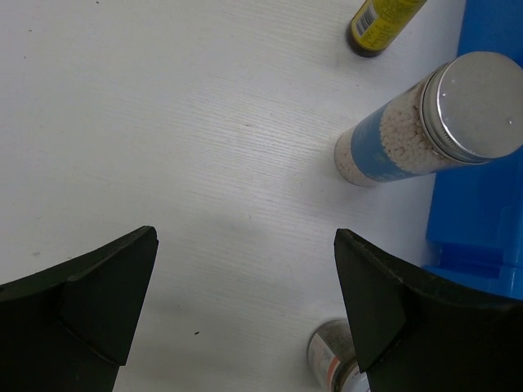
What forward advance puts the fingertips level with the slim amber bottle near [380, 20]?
Approx. 7.9 inches.
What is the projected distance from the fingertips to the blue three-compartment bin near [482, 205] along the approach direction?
Approx. 2.7 inches.
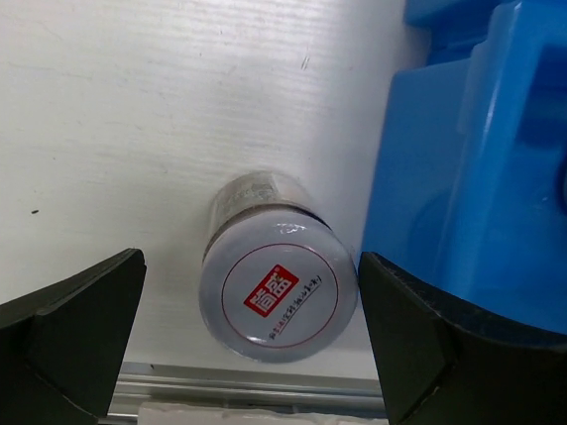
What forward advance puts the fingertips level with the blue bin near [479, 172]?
Approx. 0.2 inches.
